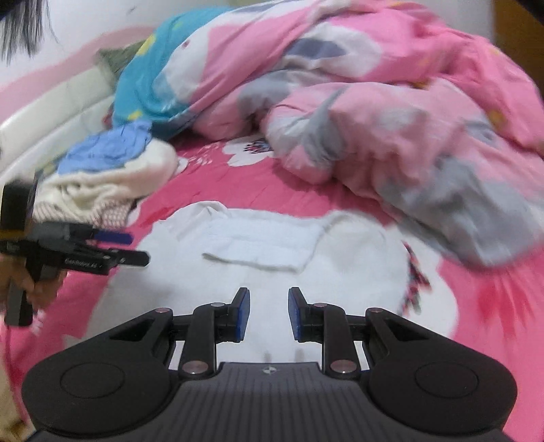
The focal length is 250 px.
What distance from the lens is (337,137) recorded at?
307 millimetres

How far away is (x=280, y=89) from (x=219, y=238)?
1.222 ft

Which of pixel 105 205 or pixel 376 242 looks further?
pixel 105 205

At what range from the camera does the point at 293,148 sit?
0.400 meters

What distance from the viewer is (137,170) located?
481 mm

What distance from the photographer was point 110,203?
46.0 centimetres

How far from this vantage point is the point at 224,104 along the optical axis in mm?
553

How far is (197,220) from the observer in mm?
426

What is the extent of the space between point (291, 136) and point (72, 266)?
1.179ft

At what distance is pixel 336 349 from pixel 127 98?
867mm

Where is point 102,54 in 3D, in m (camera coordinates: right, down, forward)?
(-0.774, -0.821, 0.745)

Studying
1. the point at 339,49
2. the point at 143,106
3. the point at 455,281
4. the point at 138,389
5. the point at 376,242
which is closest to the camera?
the point at 138,389

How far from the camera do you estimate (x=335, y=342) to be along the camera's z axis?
0.069m

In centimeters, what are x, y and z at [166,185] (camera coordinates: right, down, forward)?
(-24.4, -11.1, 55.3)

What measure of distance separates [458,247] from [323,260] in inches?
7.35

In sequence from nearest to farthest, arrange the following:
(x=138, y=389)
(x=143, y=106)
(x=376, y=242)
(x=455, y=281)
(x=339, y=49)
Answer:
(x=138, y=389) → (x=455, y=281) → (x=376, y=242) → (x=339, y=49) → (x=143, y=106)

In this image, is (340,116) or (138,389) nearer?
(138,389)

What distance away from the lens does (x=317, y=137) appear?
34.4 cm

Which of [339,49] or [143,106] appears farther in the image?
[143,106]

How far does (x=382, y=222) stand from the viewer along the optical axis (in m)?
0.362

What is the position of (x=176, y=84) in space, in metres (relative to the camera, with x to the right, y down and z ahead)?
(-0.238, -0.378, 0.531)

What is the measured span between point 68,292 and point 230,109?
54.3cm

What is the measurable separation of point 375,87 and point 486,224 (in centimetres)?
22.3
